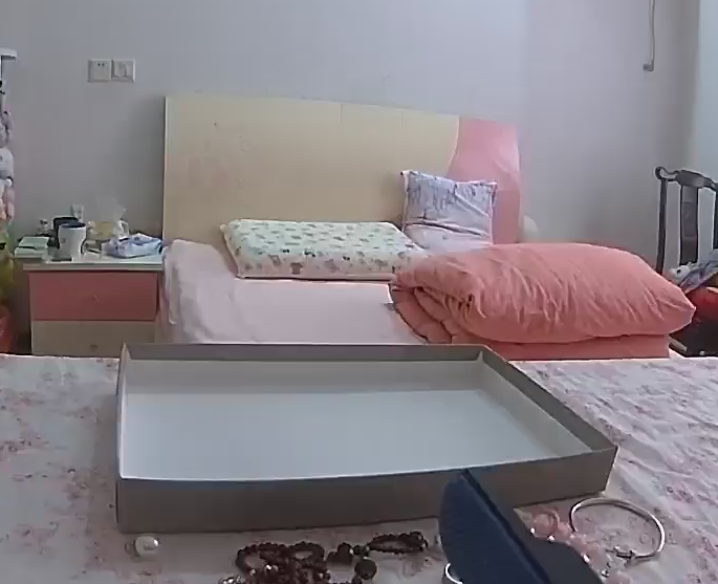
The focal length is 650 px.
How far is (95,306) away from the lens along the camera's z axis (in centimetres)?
196.9

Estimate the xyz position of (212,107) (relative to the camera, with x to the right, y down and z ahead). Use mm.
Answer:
(-510, -673, 2229)

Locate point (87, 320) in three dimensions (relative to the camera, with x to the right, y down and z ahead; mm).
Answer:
(-881, 93, 1970)

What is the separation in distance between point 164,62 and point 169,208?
54.8 cm

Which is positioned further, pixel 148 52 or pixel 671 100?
pixel 671 100

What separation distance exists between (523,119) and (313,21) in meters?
1.025

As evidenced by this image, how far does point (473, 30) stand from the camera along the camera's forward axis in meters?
2.573

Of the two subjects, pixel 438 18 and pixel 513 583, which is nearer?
pixel 513 583

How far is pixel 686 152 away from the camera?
3.075 meters

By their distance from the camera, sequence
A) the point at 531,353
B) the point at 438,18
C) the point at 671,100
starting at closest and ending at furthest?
the point at 531,353
the point at 438,18
the point at 671,100

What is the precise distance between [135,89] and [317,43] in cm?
71.8

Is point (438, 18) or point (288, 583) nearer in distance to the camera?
point (288, 583)

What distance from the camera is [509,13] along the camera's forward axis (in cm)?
261.3

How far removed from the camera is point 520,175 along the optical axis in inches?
106.52

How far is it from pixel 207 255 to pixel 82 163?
599 mm

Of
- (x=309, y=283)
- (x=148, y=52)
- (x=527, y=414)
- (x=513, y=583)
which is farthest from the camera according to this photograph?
(x=148, y=52)

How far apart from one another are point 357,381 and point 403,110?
2095 mm

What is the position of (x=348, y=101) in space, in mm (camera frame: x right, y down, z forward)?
(-18, -741, 2460)

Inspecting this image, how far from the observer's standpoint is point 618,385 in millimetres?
624

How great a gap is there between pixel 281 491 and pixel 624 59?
317.2 centimetres

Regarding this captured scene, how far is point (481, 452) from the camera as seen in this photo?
17.79 inches

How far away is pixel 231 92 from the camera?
2.298 m

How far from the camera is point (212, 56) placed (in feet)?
7.346
